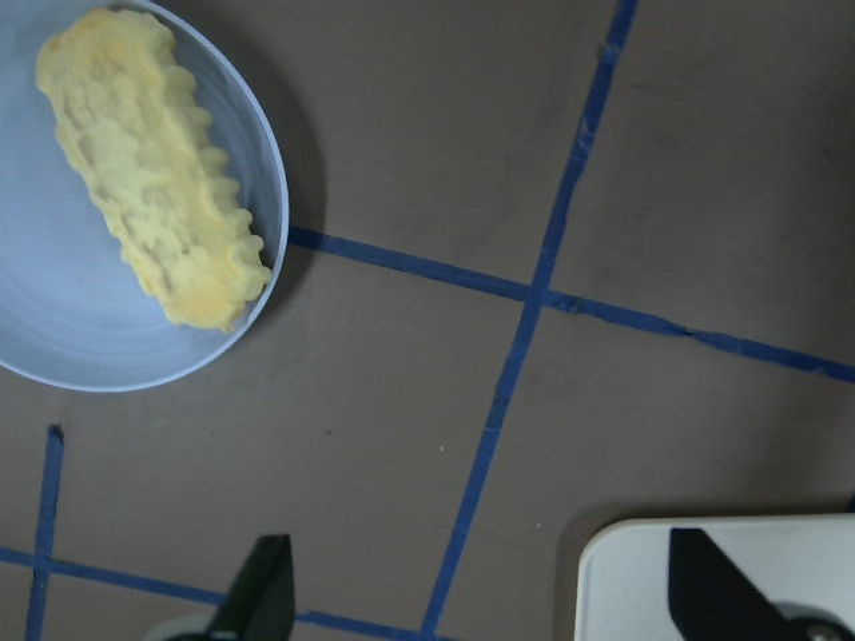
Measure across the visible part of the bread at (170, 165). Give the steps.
Physical span ≈ 6.3 cm
Endpoints: (94, 201), (213, 146)
Span in the image = sqrt((213 - 94)^2 + (201 - 146)^2) = 131 px
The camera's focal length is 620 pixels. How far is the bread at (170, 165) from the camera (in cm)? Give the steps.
Distance from the camera = focal length * physical span / span in the image = 620 * 6.3 / 131 = 29.8 cm
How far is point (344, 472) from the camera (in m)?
0.367
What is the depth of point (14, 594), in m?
0.384
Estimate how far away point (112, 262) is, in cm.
33.2
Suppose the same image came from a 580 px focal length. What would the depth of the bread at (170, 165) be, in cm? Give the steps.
Distance from the camera = focal length * physical span / span in the image = 580 * 6.3 / 131 = 27.9 cm
